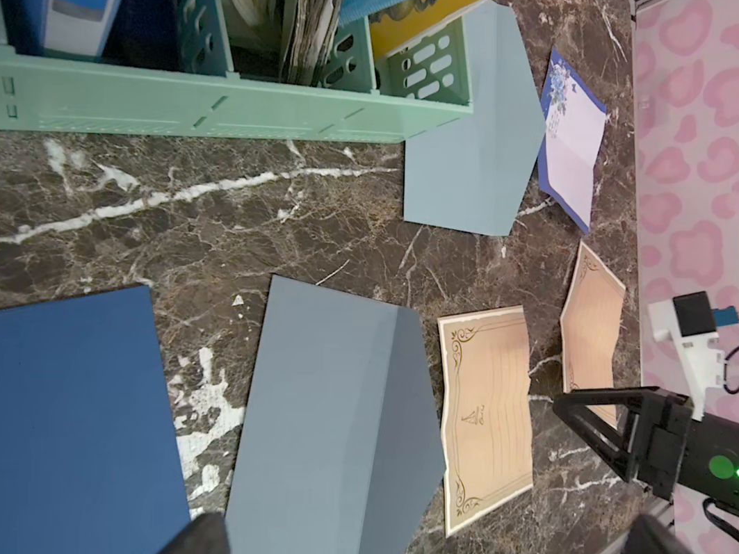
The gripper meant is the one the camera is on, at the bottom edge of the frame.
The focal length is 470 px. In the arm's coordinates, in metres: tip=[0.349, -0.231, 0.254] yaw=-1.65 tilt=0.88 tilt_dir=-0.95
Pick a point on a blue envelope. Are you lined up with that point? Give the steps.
Blue envelope: at (3, 489)
Spot straight below the gripper: (147, 385)
Error right in the image ~ -0.061 m
Error up in the image ~ -0.041 m
Image right, in the arm's axes = (cos(yaw), sin(yaw)) = (cos(-1.65), sin(-1.65)) = (-0.079, -0.997)
Image up, in the arm's axes = (-sin(yaw), cos(yaw)) = (0.997, -0.079)
Move = error right * image right + error up * image up = -0.061 * (-0.079, -0.997) + (-0.041) * (0.997, -0.079) = (-0.036, 0.064) m
Goal = tip + move = (0.349, -0.231) + (-0.036, 0.064) = (0.313, -0.167) m
Length of the move = sqrt((-0.036)**2 + 0.064**2) = 0.073 m
Lined up (within 0.02 m)? 0.073 >= 0.02, so no
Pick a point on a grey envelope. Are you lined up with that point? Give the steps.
Grey envelope: at (341, 465)
Spot straight below the gripper: (147, 385)
Error right in the image ~ 0.130 m
Error up in the image ~ -0.070 m
Image right, in the arm's axes = (cos(yaw), sin(yaw)) = (cos(-1.65), sin(-1.65)) = (-0.079, -0.997)
Image up, in the arm's axes = (-sin(yaw), cos(yaw)) = (0.997, -0.079)
Move = error right * image right + error up * image up = 0.130 * (-0.079, -0.997) + (-0.070) * (0.997, -0.079) = (-0.080, -0.124) m
Goal = tip + move = (0.349, -0.231) + (-0.080, -0.124) = (0.269, -0.355) m
Length of the move = sqrt((-0.080)**2 + (-0.124)**2) = 0.148 m
Lined up (within 0.02 m)? 0.148 >= 0.02, so no
